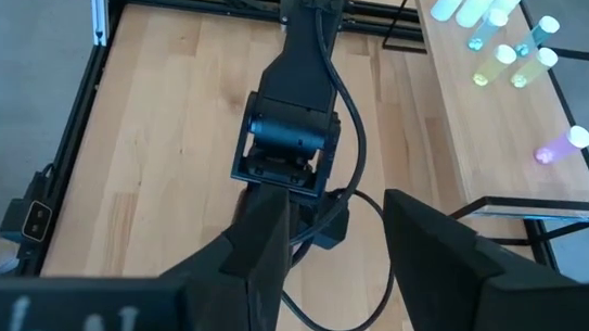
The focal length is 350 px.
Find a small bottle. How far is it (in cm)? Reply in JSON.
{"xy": [504, 56], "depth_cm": 45.6}
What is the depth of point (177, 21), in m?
0.653
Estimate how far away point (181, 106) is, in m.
0.572
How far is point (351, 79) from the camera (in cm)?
66.1
